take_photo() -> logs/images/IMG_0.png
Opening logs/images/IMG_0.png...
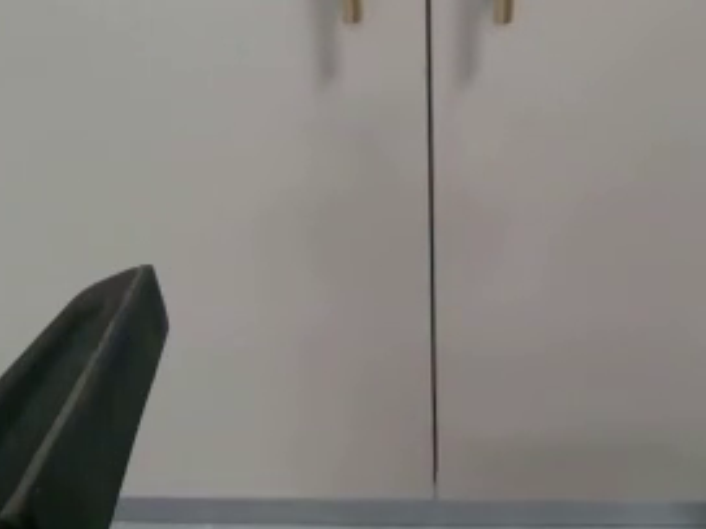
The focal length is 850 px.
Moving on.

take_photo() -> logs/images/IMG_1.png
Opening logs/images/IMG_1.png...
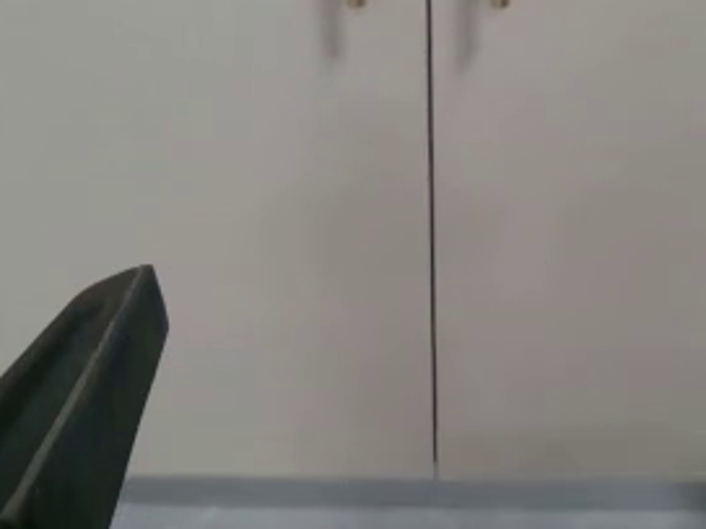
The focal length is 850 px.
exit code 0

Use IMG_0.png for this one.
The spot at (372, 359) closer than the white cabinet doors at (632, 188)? no
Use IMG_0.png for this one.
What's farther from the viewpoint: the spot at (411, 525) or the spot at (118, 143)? the spot at (411, 525)
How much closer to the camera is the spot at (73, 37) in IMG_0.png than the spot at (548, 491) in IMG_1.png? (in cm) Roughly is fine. 35 cm
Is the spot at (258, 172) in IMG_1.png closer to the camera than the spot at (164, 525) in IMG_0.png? yes
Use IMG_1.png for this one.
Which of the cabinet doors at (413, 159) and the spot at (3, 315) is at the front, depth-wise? the cabinet doors at (413, 159)
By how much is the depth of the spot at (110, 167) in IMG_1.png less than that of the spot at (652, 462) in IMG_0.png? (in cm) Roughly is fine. 12 cm
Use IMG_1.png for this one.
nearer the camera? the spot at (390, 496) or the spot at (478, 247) the spot at (478, 247)
